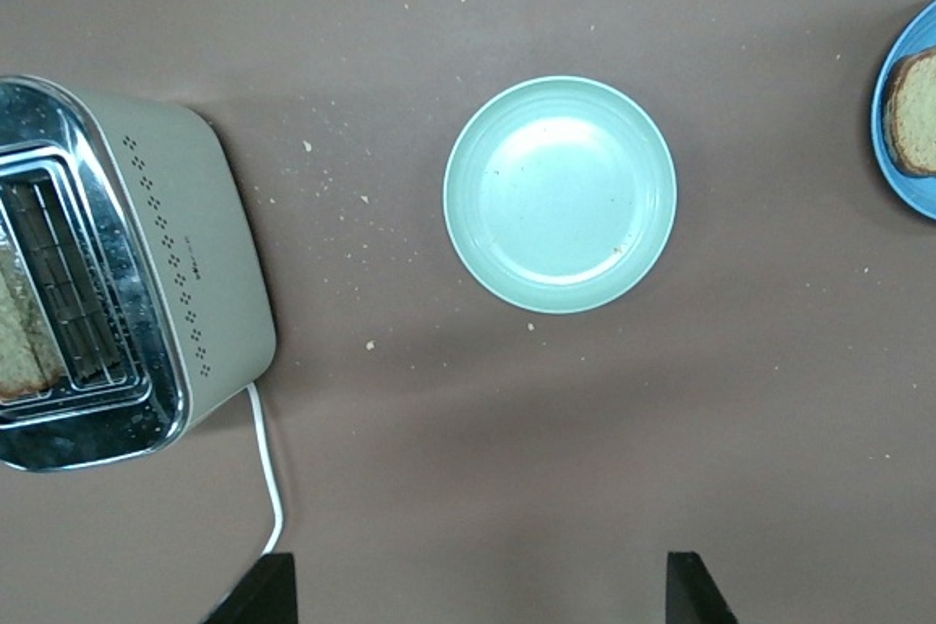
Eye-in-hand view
If a pan meant to centre the toaster went the right way but far too far, which edge of the view would the toaster drift toward, left or right?
Answer:
right
Which way should I slide the crop box to centre the toaster, left or right?
Answer:
left
